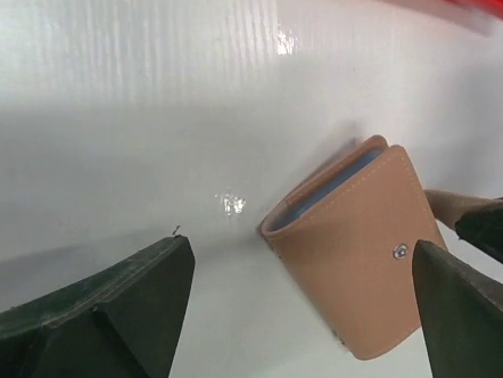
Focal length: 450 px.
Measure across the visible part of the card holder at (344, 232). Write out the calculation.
Real span ≈ 7.7 cm
Edges: (306, 294), (429, 207)
Span in pixels = sqrt((429 - 306)^2 + (294 - 207)^2) = 151 px
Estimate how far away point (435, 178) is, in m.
0.292
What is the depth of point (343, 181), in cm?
21.3
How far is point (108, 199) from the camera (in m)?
0.161
